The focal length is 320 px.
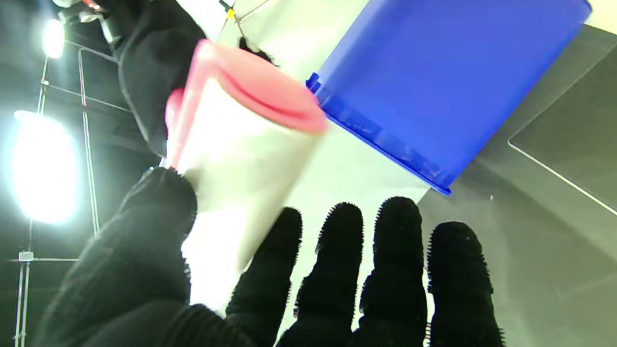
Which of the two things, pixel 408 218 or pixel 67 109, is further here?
pixel 67 109

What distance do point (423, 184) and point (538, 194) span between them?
0.517 ft

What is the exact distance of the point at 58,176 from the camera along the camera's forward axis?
2.90 metres

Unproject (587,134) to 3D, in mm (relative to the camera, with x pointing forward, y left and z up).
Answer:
(417, -354, 49)

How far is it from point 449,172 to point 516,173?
120mm

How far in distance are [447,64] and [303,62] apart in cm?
49.9

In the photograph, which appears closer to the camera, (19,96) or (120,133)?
(19,96)

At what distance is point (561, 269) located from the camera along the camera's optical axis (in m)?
0.39

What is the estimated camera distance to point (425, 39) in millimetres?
350

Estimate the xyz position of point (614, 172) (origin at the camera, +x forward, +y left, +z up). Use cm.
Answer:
(38.9, -36.3, 0.1)

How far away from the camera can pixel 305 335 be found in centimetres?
10.4

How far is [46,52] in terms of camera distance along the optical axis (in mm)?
4028

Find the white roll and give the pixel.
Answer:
[238,165]

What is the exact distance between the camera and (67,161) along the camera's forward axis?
3.15 meters

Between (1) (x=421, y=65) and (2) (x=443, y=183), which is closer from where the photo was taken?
(1) (x=421, y=65)

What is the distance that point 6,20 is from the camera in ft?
12.25

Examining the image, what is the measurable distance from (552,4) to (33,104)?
4.48 meters

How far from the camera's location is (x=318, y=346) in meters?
0.10
